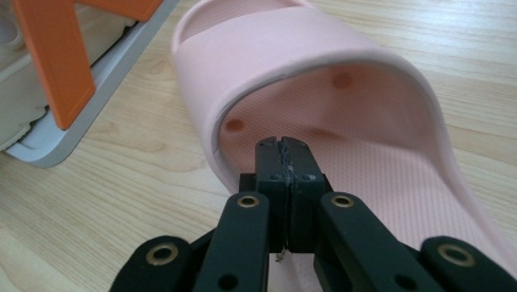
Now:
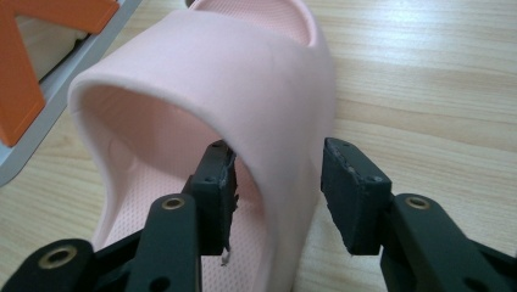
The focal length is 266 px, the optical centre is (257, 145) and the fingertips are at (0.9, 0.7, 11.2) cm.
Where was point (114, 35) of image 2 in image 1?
[160, 23]
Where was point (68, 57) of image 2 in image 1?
[117, 44]
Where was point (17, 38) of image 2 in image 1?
[75, 24]
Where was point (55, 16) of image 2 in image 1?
[108, 4]
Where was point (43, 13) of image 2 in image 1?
[98, 2]
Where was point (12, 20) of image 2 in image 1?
[72, 5]
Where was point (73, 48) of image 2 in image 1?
[122, 35]
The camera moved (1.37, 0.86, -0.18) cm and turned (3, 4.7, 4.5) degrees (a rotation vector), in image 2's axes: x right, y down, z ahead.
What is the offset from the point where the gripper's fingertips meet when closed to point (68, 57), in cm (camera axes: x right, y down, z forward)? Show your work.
Same point in image 1: (117, 44)
Lens distortion: small
With the camera's turn undone = (117, 44) rotated by (-3, -4.7, -4.5) degrees = (83, 68)
Parallax in x = 83 - 68 = 15 px
Pixels from centre = 83 - 257 = -174 px
Depth = (focal length × move right - pixels from centre × move ahead) / parallax = (266 × 1.37 - (-174) × (-0.18)) / 15 = (364.42 - 31.32) / 15 = 333.1 / 15 = 22.2 cm
Right of the camera ≈ -16.0 cm
Down from the camera ≈ -7.4 cm
From the fingertips = (right, down, depth) - fingertips = (-16.0, -7.4, 22.2) - (0.9, 0.7, 11.2) = (-16.9, -8.1, 11.0) cm
Between the fingers? no
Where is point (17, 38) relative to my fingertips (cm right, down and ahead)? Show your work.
Same point in image 1: (75, 24)
Lens distortion: small
With the camera's turn undone = (75, 24) rotated by (-3, -4.7, -4.5) degrees = (36, 49)
Parallax in x = 36 - 17 = 19 px
Pixels from centre = 36 - 257 = -221 px
Depth = (focal length × move right - pixels from centre × move ahead) / parallax = (266 × 1.37 - (-221) × (-0.18)) / 19 = (364.42 - 39.78) / 19 = 324.64 / 19 = 17.1 cm
Right of the camera ≈ -15.6 cm
Down from the camera ≈ -7.0 cm
From the fingertips = (right, down, depth) - fingertips = (-15.6, -7.0, 17.1) - (0.9, 0.7, 11.2) = (-16.5, -7.7, 5.9) cm
Between the fingers? no
